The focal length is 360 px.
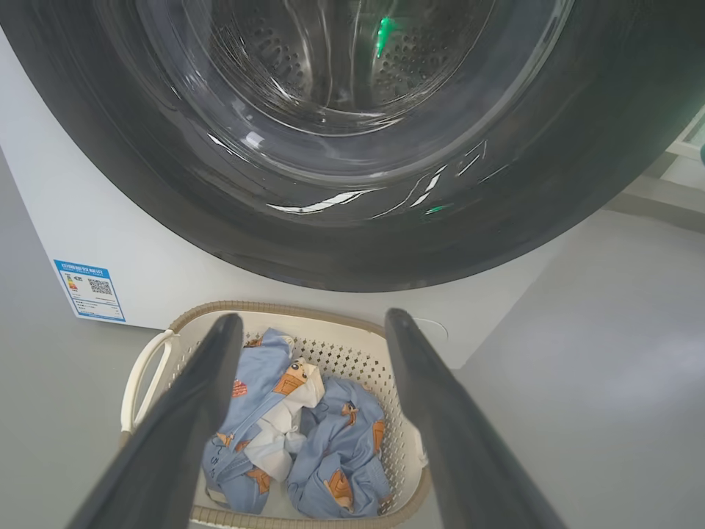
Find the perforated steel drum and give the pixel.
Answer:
(274, 44)

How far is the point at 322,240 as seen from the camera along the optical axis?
1.131 ft

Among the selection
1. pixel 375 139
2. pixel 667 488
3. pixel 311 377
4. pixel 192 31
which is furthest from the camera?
pixel 667 488

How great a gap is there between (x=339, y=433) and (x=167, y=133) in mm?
348

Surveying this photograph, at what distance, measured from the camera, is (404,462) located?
14.86 inches

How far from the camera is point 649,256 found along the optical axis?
3.508ft

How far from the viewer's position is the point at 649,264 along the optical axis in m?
1.036

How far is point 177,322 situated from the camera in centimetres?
37.7

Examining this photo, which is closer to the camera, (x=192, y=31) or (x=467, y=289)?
(x=192, y=31)

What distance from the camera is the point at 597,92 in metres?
0.259

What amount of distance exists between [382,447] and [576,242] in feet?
2.847

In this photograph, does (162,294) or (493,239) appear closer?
(493,239)

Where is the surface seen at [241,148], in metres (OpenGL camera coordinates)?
(-0.100, 0.105, -0.320)

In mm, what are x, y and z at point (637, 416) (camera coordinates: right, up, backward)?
(470, -251, -626)

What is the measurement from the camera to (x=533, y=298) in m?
0.790

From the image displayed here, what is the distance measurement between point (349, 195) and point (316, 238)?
0.051 meters

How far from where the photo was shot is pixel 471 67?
30.6 cm

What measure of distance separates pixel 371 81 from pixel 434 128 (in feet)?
0.235
